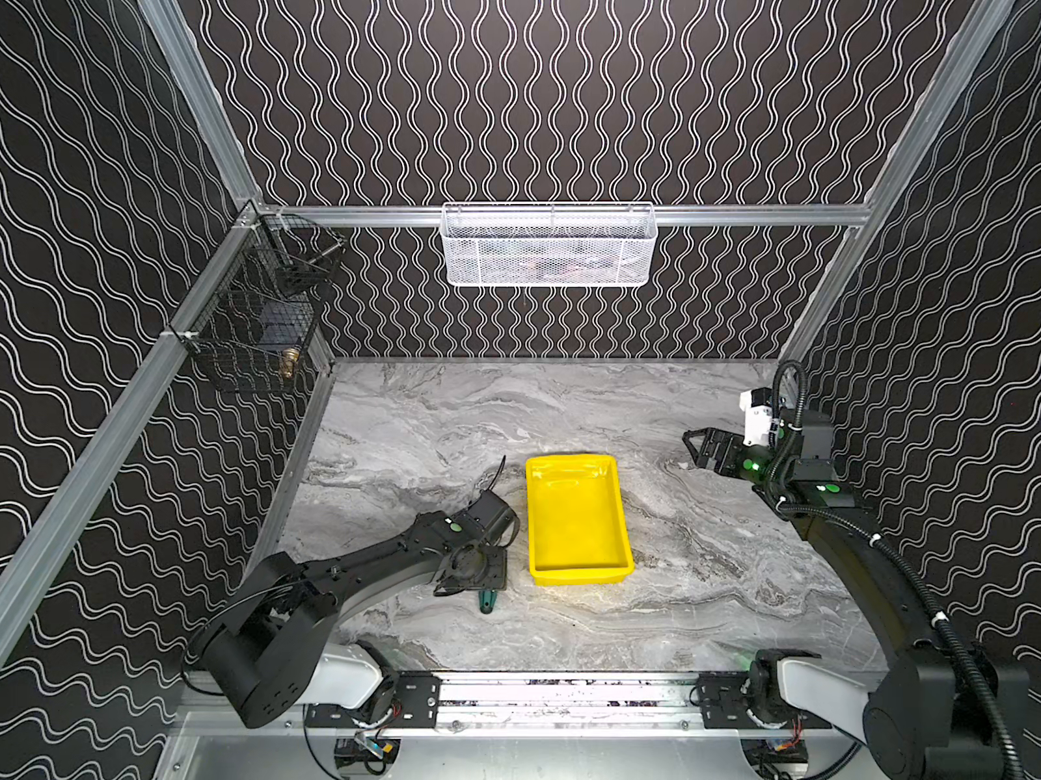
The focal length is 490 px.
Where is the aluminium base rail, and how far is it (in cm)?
(468, 703), 76.8 cm
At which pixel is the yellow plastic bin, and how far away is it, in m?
(577, 522), 0.935 m
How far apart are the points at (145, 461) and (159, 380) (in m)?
0.120
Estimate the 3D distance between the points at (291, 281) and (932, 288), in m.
1.145
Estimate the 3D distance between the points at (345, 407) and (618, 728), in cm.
85.7
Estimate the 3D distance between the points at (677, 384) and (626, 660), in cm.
64.4
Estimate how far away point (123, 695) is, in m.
0.655
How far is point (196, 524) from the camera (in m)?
0.798
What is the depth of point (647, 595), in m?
0.869
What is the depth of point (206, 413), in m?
0.820
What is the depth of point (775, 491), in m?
0.636
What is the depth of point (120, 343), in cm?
64.7
